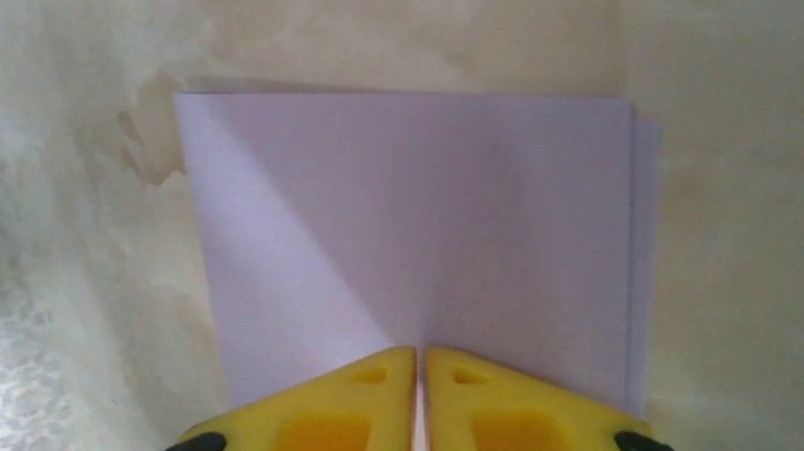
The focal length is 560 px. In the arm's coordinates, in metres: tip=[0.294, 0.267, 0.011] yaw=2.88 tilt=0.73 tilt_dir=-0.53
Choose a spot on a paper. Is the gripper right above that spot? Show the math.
Paper: at (481, 224)
Spot straight below the gripper: (427, 372)
Error right in the picture ≈ 0.010 m
Error up in the picture ≈ 0.029 m
Picture right, in the arm's axes = (cos(yaw), sin(yaw)) = (cos(2.88), sin(2.88)) = (-0.966, 0.259)
Picture up, in the arm's axes = (-sin(yaw), cos(yaw)) = (-0.259, -0.966)
Move = error right * picture right + error up * picture up = 0.010 * (-0.966, 0.259) + 0.029 * (-0.259, -0.966) = (-0.017, -0.025) m
Target = tip + move = (0.294, 0.267) + (-0.017, -0.025) = (0.277, 0.242) m
Distance to move = sqrt((-0.017)^2 + (-0.025)^2) = 0.030 m
Lined up (within 0.02 m)? 0.030 >= 0.02, so no
